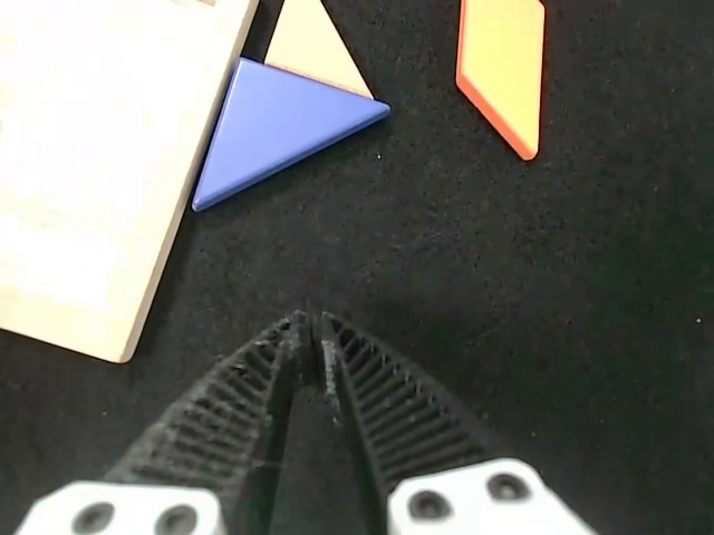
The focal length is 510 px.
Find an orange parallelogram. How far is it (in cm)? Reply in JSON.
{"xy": [502, 66], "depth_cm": 16.2}
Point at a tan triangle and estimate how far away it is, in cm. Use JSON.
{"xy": [312, 44], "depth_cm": 15.4}
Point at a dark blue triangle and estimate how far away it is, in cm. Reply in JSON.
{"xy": [286, 123], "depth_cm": 15.1}
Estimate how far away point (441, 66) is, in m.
0.165
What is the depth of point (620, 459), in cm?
16.1
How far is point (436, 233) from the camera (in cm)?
16.1
